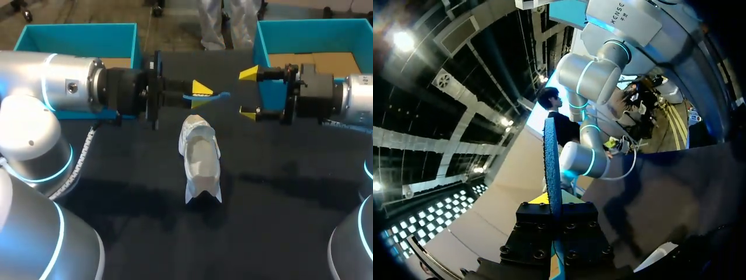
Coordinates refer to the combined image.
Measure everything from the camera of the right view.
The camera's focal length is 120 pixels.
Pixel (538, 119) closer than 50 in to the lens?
no
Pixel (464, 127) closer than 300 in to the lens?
yes
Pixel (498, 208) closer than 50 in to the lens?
no
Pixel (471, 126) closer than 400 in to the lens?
yes
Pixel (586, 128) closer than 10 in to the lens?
no
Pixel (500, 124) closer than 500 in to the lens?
yes
